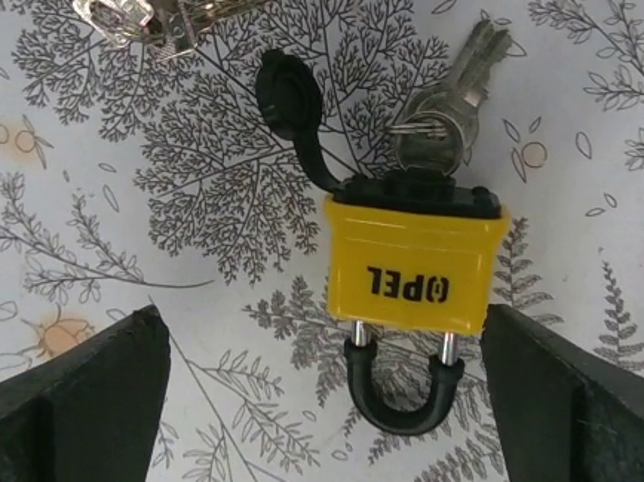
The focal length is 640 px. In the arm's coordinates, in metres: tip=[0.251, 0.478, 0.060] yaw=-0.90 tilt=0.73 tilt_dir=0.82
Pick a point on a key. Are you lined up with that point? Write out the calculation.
Key: pixel (434, 131)
Spot straight below the gripper: (338, 293)
Offset right in the picture ≈ 0.026 m
Offset up in the picture ≈ 0.044 m
Picture right, in the arm's axes = (cos(yaw), sin(yaw)) = (cos(-0.90), sin(-0.90)) = (0.622, -0.783)
Picture up, in the arm's axes = (-sin(yaw), cos(yaw)) = (0.783, 0.622)
Move = offset right · picture right + offset up · picture up = 0.026 · (0.622, -0.783) + 0.044 · (0.783, 0.622) = (0.051, 0.007) m
Goal = tip + move = (0.251, 0.478) + (0.051, 0.007) = (0.302, 0.485) m
Distance to move = √(0.051² + 0.007²) = 0.051 m
Lined up (within 0.02 m)? 0.051 ≥ 0.02, so no
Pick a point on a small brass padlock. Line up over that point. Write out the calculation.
Small brass padlock: pixel (420, 227)
Spot straight below the gripper: (338, 293)
Offset right in the picture ≈ 0.022 m
Offset up in the picture ≈ 0.018 m
Picture right, in the arm's axes = (cos(yaw), sin(yaw)) = (cos(-0.90), sin(-0.90)) = (0.622, -0.783)
Picture up, in the arm's axes = (-sin(yaw), cos(yaw)) = (0.783, 0.622)
Move = offset right · picture right + offset up · picture up = 0.022 · (0.622, -0.783) + 0.018 · (0.783, 0.622) = (0.028, -0.006) m
Goal = tip + move = (0.251, 0.478) + (0.028, -0.006) = (0.279, 0.472) m
Distance to move = √(0.028² + (-0.006)²) = 0.029 m
Already lined up (within 0.02 m)? 0.029 ≥ 0.02, so no
